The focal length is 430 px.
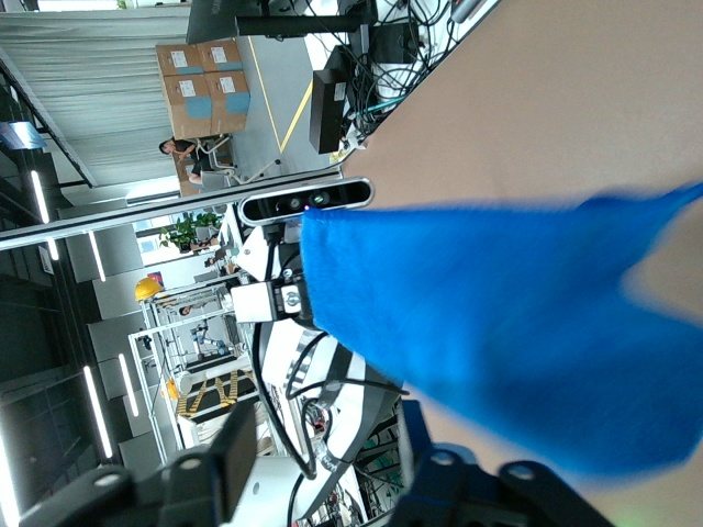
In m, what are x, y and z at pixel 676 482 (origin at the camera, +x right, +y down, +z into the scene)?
(0.486, 0.328, 0.637)

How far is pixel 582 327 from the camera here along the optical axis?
149 millimetres

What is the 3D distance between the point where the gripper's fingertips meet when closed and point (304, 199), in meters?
0.179

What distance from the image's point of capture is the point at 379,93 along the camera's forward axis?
1126 mm

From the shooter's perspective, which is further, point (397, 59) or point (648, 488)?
point (397, 59)

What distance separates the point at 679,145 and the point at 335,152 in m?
1.112

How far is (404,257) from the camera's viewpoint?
176mm

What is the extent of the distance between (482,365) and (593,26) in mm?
628

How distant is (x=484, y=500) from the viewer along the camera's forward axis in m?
0.104

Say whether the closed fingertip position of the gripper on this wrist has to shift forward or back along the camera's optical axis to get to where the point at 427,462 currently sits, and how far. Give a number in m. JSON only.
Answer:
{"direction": "back", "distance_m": 0.052}

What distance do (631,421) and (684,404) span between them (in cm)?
1.9

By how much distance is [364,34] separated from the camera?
1097 mm

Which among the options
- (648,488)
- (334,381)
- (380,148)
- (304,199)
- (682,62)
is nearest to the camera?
(304,199)

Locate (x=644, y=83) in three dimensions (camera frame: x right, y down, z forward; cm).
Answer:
(37.2, -23.3, 54.0)

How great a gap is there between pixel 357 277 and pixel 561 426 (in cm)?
9.8

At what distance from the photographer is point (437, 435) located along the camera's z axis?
0.973 m

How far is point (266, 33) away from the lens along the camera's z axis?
3.677ft

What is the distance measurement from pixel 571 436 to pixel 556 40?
0.674 metres

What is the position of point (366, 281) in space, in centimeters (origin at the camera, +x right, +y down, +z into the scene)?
(0.5, 0.7, 18.8)

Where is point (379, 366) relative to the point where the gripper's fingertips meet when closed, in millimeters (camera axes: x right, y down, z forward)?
(22, -16, 20)

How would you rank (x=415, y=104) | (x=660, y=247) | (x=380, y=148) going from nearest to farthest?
1. (x=660, y=247)
2. (x=415, y=104)
3. (x=380, y=148)

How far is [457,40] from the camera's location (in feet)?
2.740

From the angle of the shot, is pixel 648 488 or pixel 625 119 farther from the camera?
pixel 648 488

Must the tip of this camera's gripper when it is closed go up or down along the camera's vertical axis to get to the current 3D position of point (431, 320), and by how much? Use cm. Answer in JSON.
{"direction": "up", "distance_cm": 3.8}

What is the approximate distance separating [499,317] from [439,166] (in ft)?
2.866

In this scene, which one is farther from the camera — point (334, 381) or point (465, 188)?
point (465, 188)

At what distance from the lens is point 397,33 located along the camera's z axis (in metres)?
0.989
